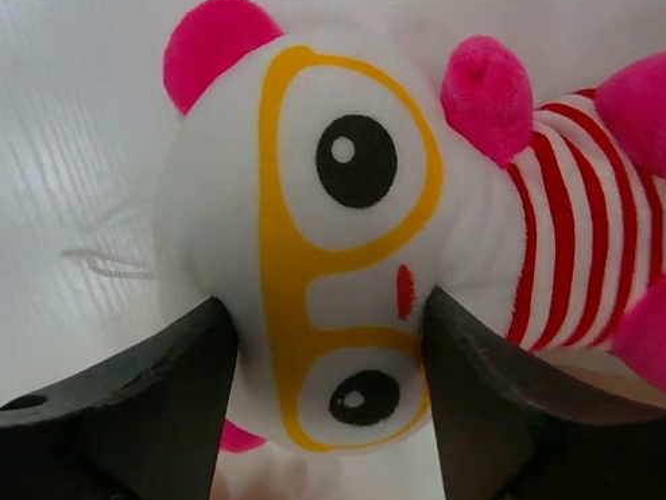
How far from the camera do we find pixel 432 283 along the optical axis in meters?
0.132

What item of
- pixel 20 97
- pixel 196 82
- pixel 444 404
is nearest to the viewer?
pixel 444 404

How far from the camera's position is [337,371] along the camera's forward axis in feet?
0.438

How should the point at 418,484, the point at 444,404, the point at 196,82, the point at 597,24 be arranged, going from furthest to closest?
the point at 418,484, the point at 597,24, the point at 196,82, the point at 444,404

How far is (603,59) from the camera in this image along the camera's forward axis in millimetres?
199

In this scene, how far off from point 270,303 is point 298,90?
0.050 metres

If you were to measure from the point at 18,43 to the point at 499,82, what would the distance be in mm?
144

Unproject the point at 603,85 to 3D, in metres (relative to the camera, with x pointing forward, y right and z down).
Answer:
(0.159, 0.083, -0.051)

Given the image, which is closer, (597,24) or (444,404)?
(444,404)

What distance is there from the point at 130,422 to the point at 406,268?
7.2 centimetres

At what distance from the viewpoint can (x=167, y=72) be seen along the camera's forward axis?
0.492 feet

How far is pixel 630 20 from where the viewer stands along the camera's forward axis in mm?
195

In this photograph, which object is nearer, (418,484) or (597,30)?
(597,30)

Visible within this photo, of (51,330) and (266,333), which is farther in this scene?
(51,330)

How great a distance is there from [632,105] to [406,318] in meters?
0.092

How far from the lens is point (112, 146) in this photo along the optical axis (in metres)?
0.179

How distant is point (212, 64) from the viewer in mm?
147

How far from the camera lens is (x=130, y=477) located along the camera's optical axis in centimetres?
7.7

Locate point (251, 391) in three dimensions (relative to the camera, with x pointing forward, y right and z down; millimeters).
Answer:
(138, -21, 36)

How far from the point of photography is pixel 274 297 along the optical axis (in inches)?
4.94

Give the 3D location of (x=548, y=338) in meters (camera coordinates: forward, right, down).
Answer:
(0.163, 0.066, 0.027)

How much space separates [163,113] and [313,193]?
0.083 meters
